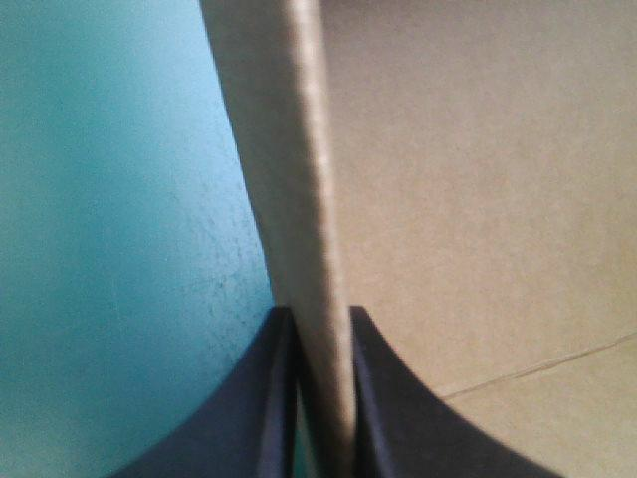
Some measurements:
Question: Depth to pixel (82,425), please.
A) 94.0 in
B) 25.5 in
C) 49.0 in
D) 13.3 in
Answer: D) 13.3 in

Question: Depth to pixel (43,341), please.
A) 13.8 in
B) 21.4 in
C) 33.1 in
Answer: A) 13.8 in

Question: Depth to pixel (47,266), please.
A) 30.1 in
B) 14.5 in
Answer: B) 14.5 in

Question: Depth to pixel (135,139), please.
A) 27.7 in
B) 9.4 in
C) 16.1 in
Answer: C) 16.1 in

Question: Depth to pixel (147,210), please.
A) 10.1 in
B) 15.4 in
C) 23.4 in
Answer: B) 15.4 in

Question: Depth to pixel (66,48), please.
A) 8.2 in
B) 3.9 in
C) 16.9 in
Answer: C) 16.9 in

